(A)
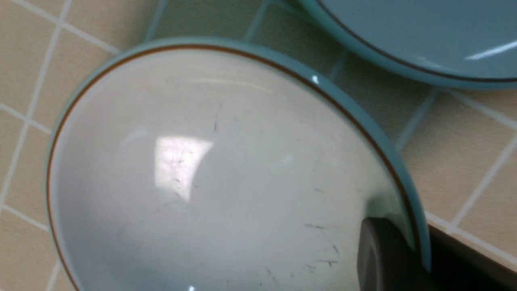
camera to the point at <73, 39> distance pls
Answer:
16.0 cm.
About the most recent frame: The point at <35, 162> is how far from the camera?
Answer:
17.7 cm.
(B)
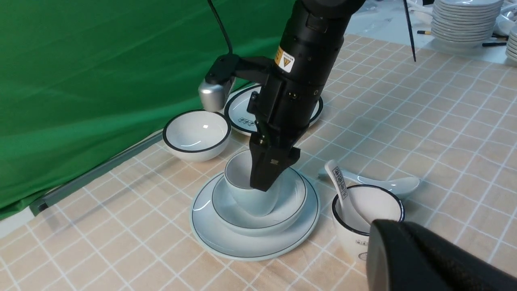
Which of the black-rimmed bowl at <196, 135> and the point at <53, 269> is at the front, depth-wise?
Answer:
The point at <53, 269>.
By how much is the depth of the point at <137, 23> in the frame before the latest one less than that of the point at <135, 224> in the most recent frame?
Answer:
37.4 cm.
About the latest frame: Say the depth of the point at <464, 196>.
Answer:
50.6 cm.
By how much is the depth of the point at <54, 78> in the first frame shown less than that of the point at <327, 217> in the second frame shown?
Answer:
33.6 cm.
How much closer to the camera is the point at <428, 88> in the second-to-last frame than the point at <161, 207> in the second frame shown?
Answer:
40.4 cm.
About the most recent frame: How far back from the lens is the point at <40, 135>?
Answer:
57.3 cm.
